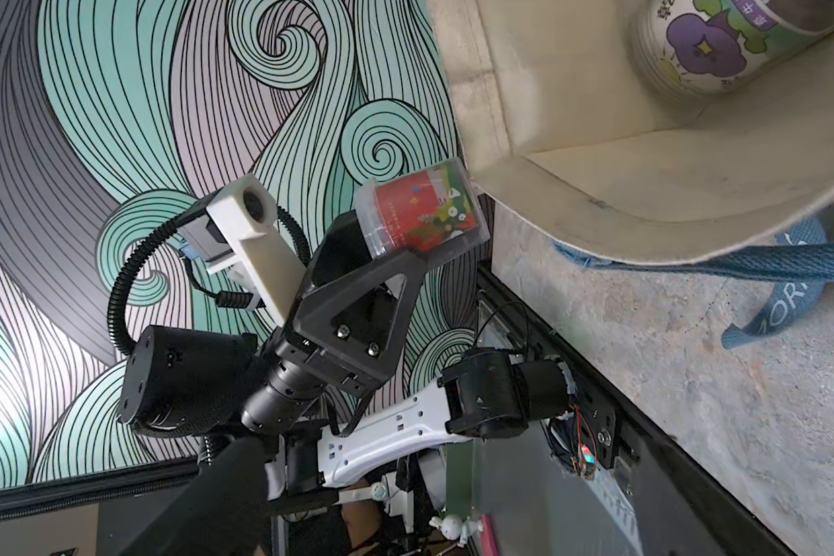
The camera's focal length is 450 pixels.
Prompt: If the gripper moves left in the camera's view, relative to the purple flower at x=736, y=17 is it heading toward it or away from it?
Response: away from it

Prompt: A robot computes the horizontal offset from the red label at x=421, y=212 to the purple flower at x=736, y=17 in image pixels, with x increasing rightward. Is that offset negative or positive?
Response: positive

